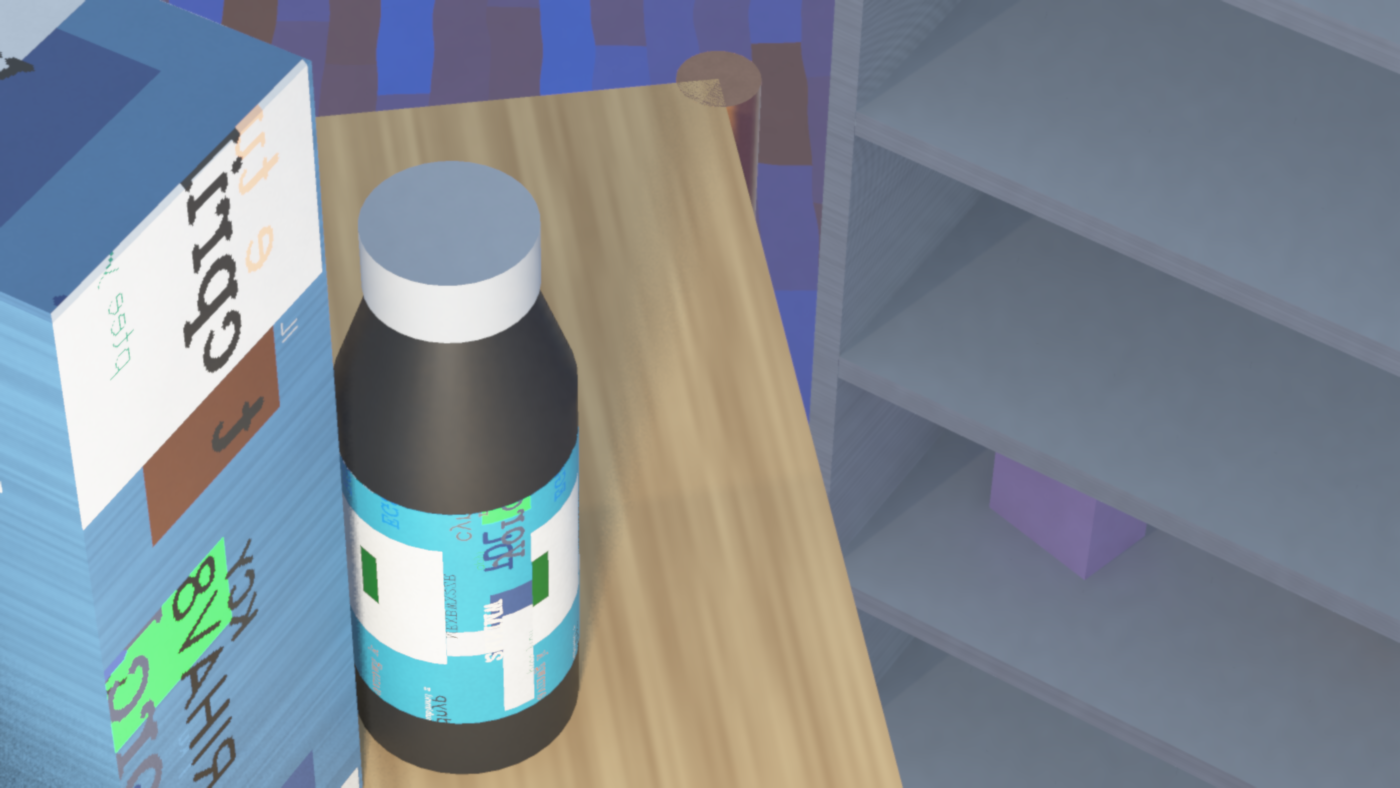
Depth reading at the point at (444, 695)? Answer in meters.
roughly 0.67 m
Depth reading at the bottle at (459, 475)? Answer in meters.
roughly 0.63 m
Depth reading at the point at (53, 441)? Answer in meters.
roughly 0.53 m
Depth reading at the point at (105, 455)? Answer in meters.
roughly 0.54 m
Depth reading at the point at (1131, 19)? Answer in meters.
roughly 1.89 m
